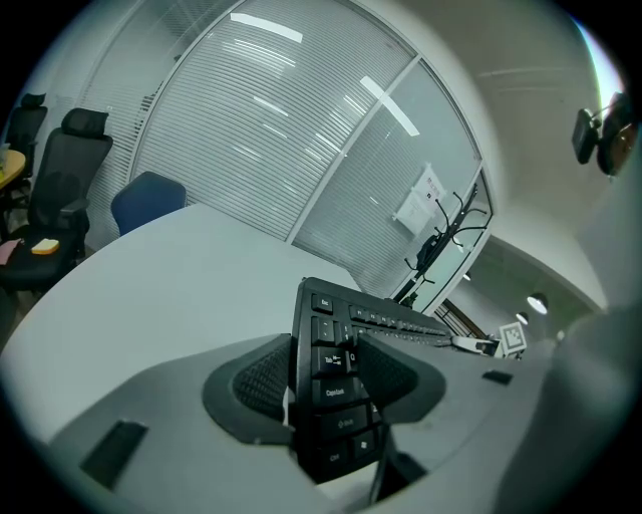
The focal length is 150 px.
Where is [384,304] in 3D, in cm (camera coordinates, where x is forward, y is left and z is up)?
(14.4, -6.4, -4.9)

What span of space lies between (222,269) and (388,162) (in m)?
1.016

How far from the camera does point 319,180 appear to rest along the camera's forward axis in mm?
761

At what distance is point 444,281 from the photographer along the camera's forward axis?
5.184 ft

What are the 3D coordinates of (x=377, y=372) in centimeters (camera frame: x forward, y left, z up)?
(8.0, -3.6, -7.4)

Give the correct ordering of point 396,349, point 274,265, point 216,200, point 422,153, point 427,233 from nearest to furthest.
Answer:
1. point 396,349
2. point 274,265
3. point 216,200
4. point 422,153
5. point 427,233

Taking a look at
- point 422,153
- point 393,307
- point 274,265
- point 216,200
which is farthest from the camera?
point 422,153

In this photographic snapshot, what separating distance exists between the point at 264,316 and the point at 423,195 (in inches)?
47.62

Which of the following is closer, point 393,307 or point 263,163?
point 393,307

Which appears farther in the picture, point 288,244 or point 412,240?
point 412,240

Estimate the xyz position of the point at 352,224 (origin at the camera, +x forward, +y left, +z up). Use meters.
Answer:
(0.934, -0.192, 0.209)

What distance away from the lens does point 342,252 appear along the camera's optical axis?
3.318ft

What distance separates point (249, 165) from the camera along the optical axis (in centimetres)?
64.0

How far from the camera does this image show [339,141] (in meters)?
0.682

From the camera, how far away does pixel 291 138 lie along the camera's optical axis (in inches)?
24.67

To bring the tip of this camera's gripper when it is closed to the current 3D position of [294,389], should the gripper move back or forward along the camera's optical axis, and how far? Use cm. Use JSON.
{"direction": "back", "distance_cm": 3.1}

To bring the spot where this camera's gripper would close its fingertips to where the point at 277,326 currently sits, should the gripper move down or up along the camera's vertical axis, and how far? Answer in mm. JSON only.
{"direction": "down", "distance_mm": 123}

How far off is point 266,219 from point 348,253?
0.572m

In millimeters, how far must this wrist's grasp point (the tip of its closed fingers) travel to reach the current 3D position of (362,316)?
30

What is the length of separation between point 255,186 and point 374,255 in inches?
35.47

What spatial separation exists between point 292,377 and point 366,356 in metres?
0.054

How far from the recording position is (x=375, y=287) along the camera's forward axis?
4.078 feet

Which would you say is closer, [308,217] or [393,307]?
[393,307]

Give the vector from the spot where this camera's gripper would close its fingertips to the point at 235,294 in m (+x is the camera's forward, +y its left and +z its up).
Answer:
(0.253, 0.239, -0.046)

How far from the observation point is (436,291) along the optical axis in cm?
163.3

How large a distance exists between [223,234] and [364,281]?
1016 mm

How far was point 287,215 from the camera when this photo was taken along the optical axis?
0.810 meters
